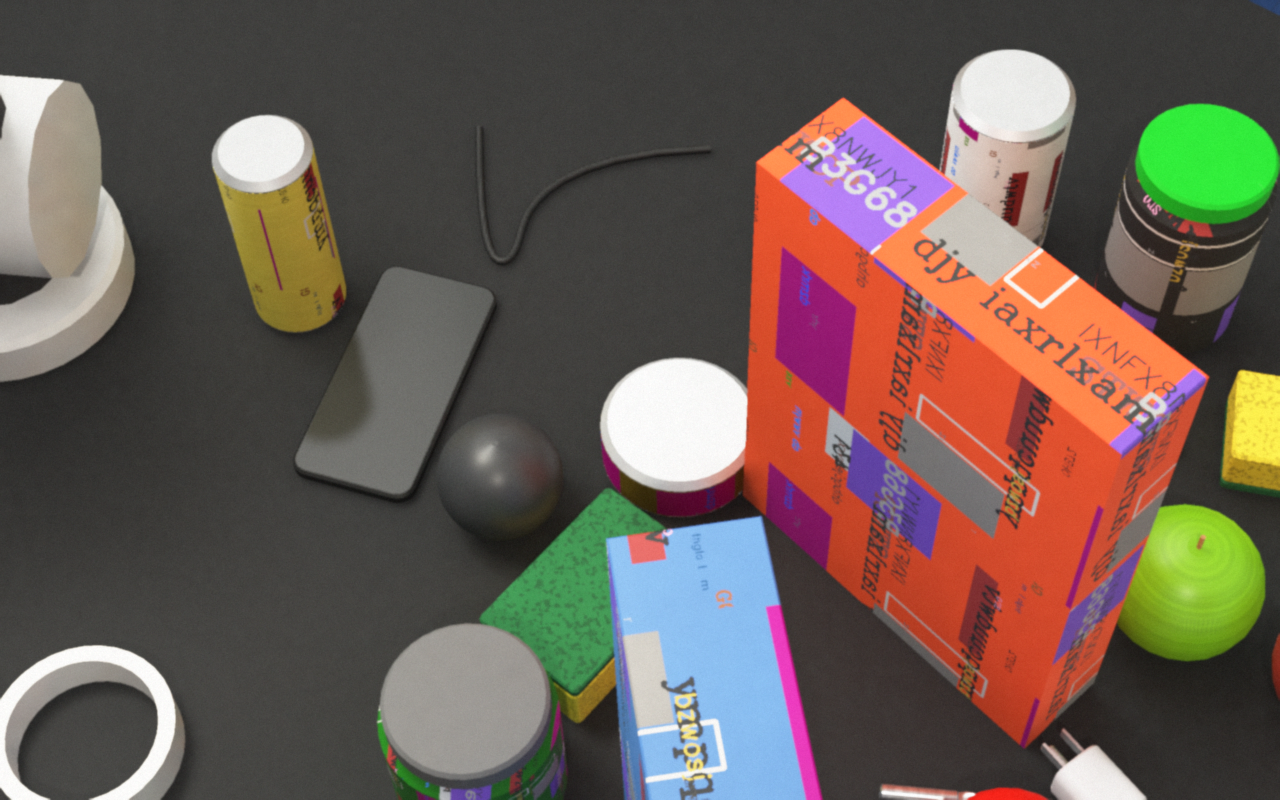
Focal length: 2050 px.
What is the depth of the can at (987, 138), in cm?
111.0
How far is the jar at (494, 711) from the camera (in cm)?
94.5
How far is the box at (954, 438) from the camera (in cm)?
92.9
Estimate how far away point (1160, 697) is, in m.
1.040
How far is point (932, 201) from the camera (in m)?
0.861
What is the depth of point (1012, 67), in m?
1.112
